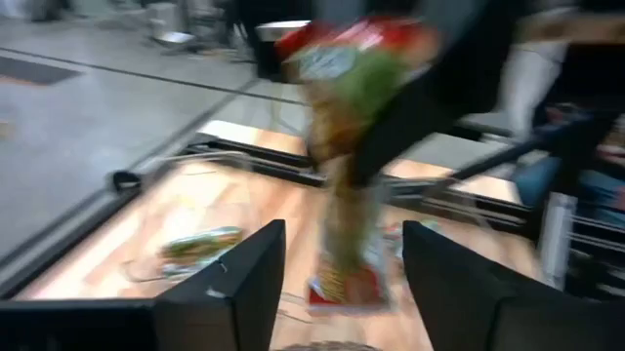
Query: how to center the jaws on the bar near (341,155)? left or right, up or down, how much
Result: Left by 2 mm / up by 28 mm.
